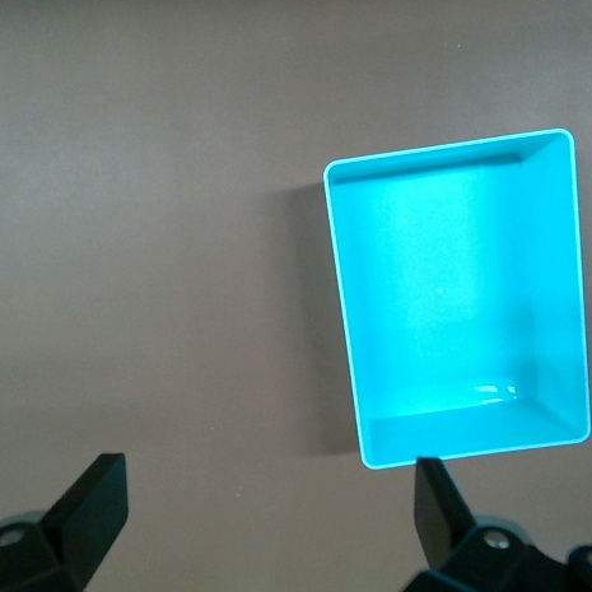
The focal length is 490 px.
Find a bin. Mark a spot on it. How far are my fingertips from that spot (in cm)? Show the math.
Where the fingertips would meet: pixel (276, 467), depth ~ 16.4 cm
Bin: pixel (444, 148), depth ~ 46.6 cm
Forward = object depth - fingertip depth = 46.6 - 16.4 = 30.2 cm
Right of the fingertips ~ 14.0 cm
Down from the fingertips ~ -19.3 cm
Straight-line distance = sqrt(forward**2 + right**2 + down**2) = sqrt(30.2**2 + 14.0**2 + (-19.3)**2) = 38.5 cm
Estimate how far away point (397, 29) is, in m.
0.552
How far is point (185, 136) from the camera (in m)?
0.571
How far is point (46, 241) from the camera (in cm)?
59.0
